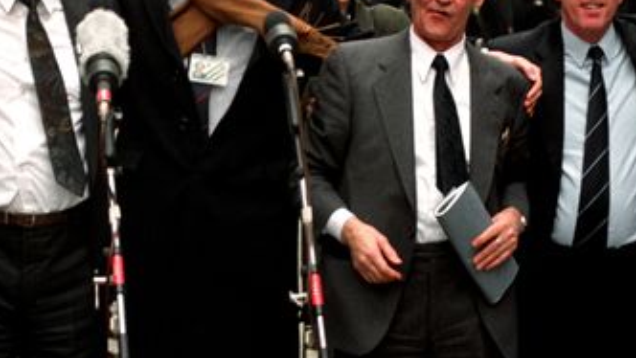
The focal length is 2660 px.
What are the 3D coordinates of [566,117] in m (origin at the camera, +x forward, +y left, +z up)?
(7.83, -0.73, 0.18)

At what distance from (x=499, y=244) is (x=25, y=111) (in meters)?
1.38

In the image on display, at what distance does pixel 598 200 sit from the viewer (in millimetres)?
7797

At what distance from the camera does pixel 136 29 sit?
7.46m

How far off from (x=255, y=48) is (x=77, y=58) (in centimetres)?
51

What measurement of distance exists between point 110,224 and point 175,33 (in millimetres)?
617

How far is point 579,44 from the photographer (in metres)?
7.89

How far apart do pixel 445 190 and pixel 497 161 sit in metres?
0.19

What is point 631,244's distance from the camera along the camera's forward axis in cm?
785

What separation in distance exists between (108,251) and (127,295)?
19cm

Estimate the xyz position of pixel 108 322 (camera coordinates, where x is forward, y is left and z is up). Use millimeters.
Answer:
(7410, 583, -399)

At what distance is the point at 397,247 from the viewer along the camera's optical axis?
7318 mm

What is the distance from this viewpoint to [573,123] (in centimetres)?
783

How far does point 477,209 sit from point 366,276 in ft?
1.16

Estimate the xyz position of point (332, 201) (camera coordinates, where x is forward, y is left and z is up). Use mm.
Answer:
(7367, -40, -63)

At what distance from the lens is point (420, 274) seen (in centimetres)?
732

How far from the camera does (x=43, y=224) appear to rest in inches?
292

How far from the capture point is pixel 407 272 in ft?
24.0
